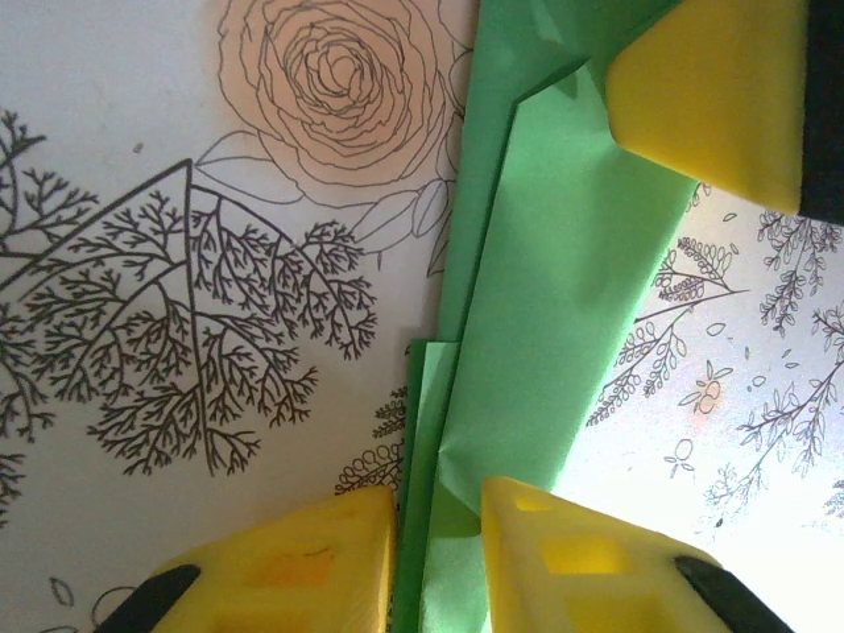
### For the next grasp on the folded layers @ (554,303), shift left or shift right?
right

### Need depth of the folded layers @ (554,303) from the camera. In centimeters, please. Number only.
10.2

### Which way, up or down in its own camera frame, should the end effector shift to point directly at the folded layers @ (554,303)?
up

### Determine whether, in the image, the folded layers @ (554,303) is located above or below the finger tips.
above

